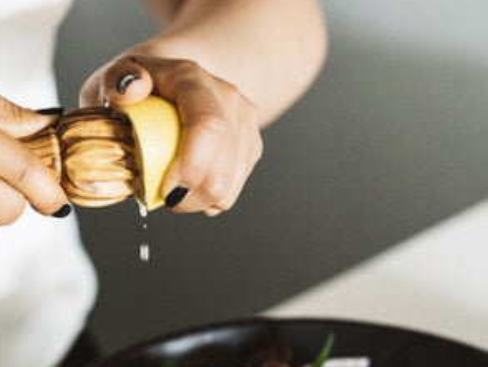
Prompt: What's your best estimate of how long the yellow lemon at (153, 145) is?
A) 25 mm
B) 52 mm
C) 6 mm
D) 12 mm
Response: B

